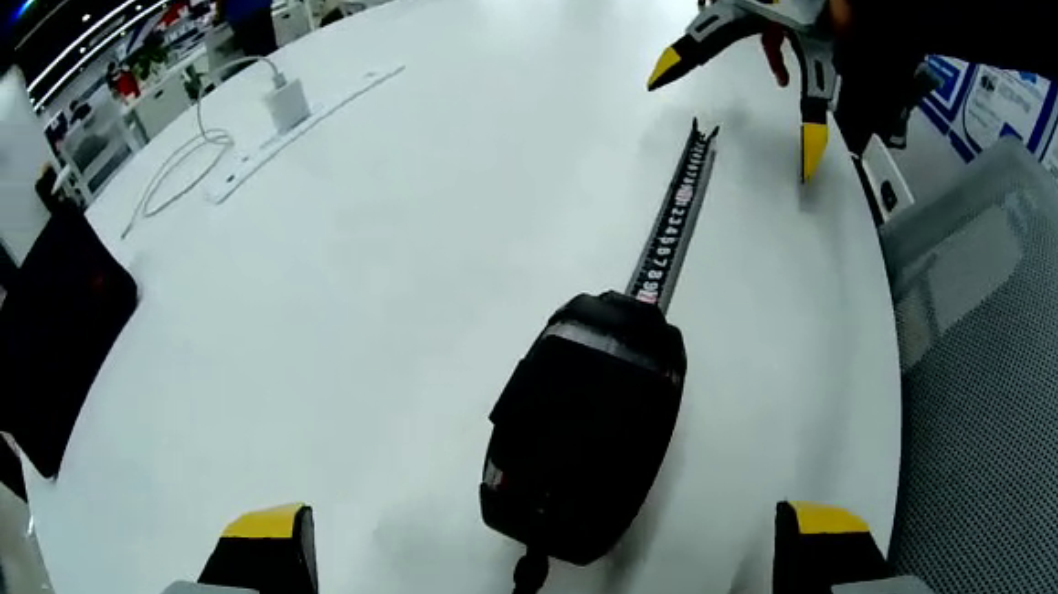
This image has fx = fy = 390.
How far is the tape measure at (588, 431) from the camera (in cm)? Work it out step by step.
Physical size: about 4.3 cm
Edges: (504, 389), (659, 467)
Apparent size = sqrt((659 - 504)^2 + (467 - 389)^2) = 174 px
Depth = focal length * physical size / apparent size = 390 * 4.3 / 174 = 9.6 cm
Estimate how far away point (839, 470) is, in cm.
16.1
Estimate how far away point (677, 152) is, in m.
0.299
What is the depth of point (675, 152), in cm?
29.9
